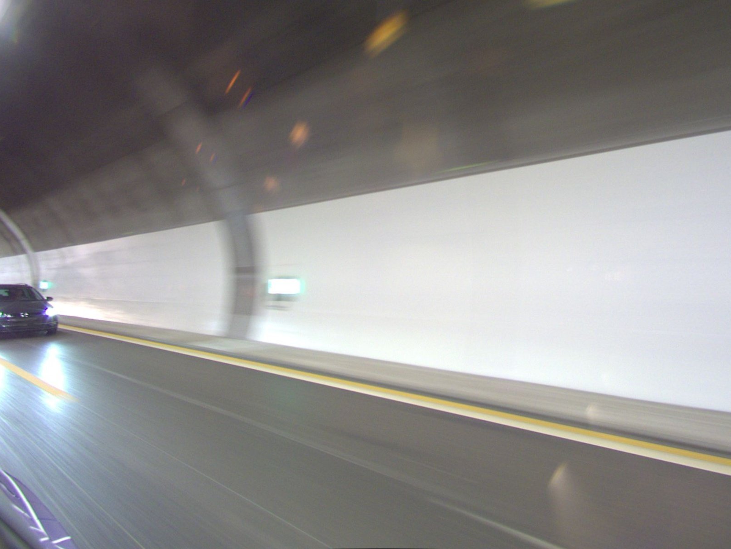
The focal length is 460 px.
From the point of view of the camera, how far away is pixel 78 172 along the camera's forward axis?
51.4 ft

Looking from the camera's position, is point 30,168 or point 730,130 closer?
point 730,130

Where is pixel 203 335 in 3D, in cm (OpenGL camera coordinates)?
(-443, -162, -1266)

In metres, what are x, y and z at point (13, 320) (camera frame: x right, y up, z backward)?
(-10.50, -1.32, -14.08)

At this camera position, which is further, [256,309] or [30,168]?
[30,168]

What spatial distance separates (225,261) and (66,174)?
329 inches

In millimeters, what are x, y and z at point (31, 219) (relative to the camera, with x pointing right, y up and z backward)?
(-15768, 2516, -22293)

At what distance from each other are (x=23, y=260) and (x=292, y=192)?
24.7 metres

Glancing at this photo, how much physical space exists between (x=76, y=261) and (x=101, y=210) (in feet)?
18.0

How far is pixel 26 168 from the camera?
57.9ft

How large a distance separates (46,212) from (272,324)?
15.5m

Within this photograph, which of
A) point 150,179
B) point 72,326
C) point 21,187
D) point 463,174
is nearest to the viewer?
point 463,174

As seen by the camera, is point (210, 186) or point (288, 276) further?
point (210, 186)

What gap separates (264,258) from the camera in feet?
36.3

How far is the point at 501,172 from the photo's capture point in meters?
6.59

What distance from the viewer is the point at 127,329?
562 inches

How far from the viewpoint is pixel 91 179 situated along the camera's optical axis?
1545 centimetres

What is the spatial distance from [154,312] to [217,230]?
463cm

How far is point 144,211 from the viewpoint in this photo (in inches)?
581

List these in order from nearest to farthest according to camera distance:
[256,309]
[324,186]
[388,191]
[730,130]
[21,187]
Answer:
[730,130] < [388,191] < [324,186] < [256,309] < [21,187]

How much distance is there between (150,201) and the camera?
1408 cm

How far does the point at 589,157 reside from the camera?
18.8 feet

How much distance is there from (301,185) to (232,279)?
12.8 feet
